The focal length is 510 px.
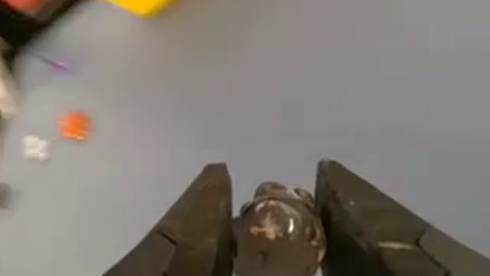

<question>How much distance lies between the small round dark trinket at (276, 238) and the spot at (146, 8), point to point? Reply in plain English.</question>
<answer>Straight-line distance, the small round dark trinket at (276, 238) to the spot at (146, 8): 36.6 cm.</answer>
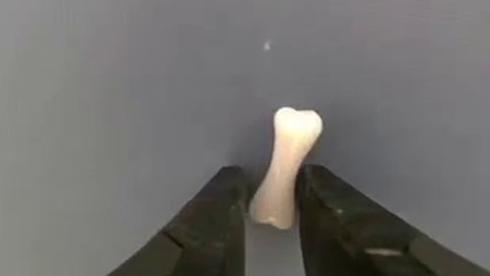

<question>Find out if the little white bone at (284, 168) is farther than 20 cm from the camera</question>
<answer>No</answer>
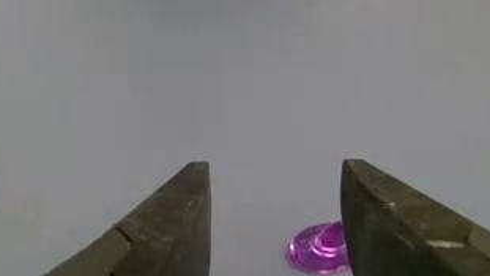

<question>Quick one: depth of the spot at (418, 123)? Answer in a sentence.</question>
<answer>The z-distance from the camera to the spot at (418, 123) is 17.9 cm.</answer>
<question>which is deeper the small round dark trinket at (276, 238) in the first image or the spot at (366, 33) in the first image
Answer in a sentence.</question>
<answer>Comparing how far the small round dark trinket at (276, 238) in the first image and the spot at (366, 33) in the first image are from the camera, the farther is the spot at (366, 33) in the first image.</answer>
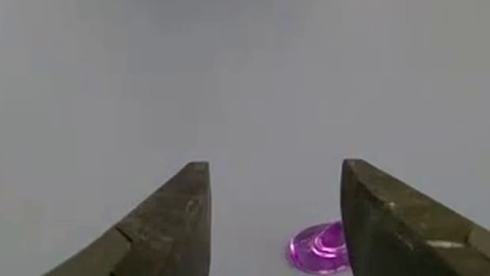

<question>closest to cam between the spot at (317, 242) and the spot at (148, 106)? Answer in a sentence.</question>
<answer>Between the spot at (317, 242) and the spot at (148, 106), the one closer to the camera is the spot at (317, 242).</answer>
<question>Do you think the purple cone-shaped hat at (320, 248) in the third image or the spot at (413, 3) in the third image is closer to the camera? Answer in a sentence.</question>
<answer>The nearer to the camera, of the purple cone-shaped hat at (320, 248) in the third image and the spot at (413, 3) in the third image, is the purple cone-shaped hat at (320, 248) in the third image.</answer>
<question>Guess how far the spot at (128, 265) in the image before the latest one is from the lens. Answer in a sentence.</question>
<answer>Relative to the camera, the spot at (128, 265) in the image before the latest one sits at a depth of 6.5 cm.</answer>
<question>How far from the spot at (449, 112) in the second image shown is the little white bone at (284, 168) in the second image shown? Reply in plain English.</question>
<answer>Straight-line distance, the little white bone at (284, 168) in the second image shown to the spot at (449, 112) in the second image shown: 3.6 cm.</answer>
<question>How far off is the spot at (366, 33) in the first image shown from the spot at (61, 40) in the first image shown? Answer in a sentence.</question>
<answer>The distance of the spot at (61, 40) in the first image shown from the spot at (366, 33) in the first image shown is about 38.9 cm.</answer>
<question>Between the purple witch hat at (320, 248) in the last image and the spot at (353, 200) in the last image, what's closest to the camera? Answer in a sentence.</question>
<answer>Comparing the purple witch hat at (320, 248) in the last image with the spot at (353, 200) in the last image, the nearer to the camera is the spot at (353, 200) in the last image.</answer>
